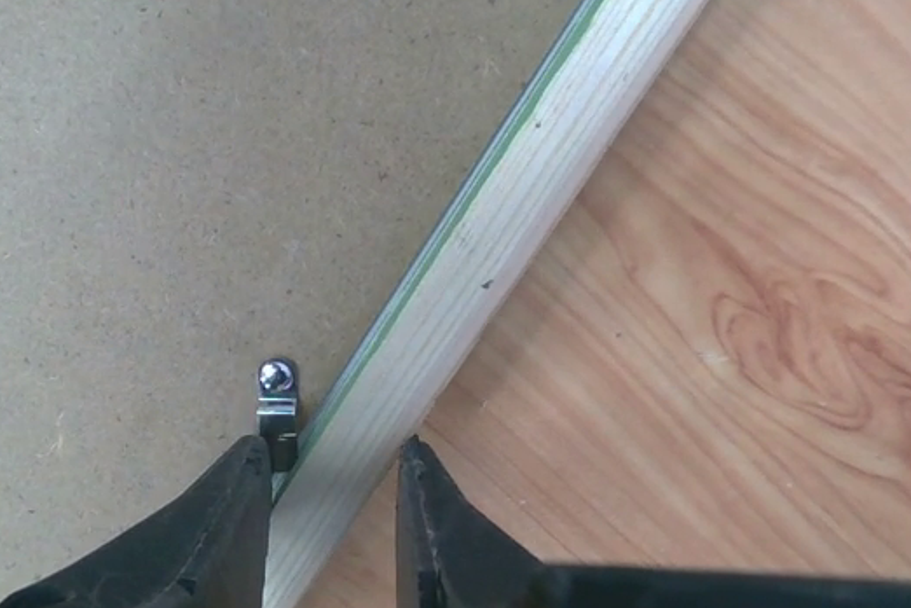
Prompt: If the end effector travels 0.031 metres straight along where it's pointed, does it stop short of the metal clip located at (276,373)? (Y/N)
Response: N.

